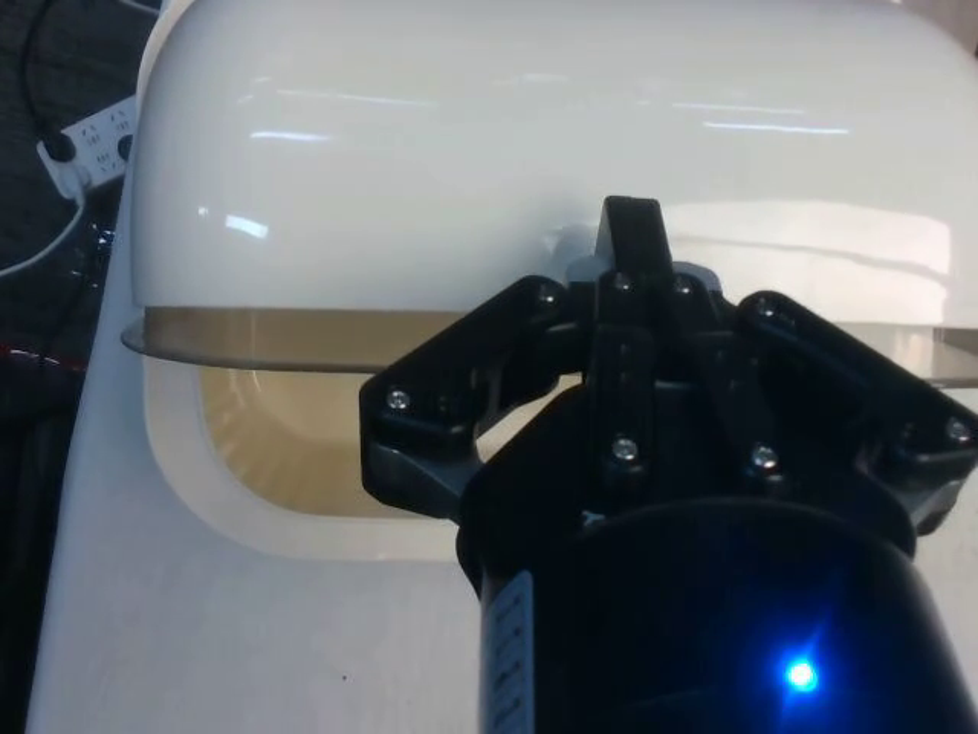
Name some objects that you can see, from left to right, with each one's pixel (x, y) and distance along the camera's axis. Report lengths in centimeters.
- white power cable: [78, 188], 125.7 cm
- white power strip: [100, 139], 125.1 cm

